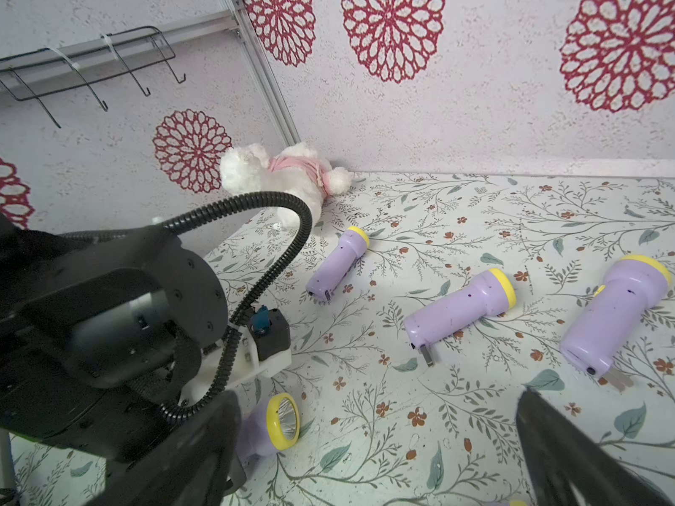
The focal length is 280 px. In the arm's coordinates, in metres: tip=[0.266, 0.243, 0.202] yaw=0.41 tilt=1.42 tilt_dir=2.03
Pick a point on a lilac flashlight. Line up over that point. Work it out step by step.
Lilac flashlight: pixel (637, 280)
Going straight down, the gripper lands: below the picture
Error right in the picture ≈ 0.205 m
Error up in the picture ≈ 0.152 m
Picture right, in the arm's axes = (cos(yaw), sin(yaw)) = (cos(0.41), sin(0.41)) = (0.917, 0.399)
Picture up, in the arm's axes = (-sin(yaw), cos(yaw)) = (-0.399, 0.917)
Move = error right × picture right + error up × picture up = 0.205 × (0.917, 0.399) + 0.152 × (-0.399, 0.917) = (0.127, 0.221) m
Target = tip + move = (0.266, 0.243) + (0.127, 0.221) = (0.393, 0.464) m
Length of the move = √(0.127² + 0.221²) = 0.255 m
Lined up before the move (within 0.02 m)? 0.255 ≥ 0.02, so no
